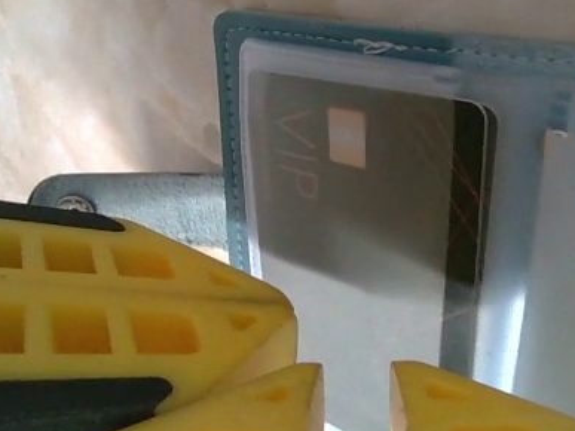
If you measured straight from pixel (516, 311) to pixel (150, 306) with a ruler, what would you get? Roughly 61mm.
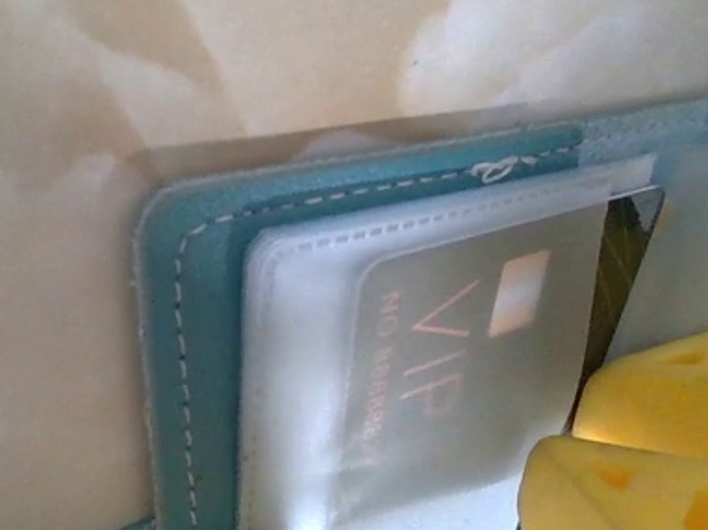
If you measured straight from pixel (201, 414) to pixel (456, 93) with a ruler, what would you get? Roughly 46mm.
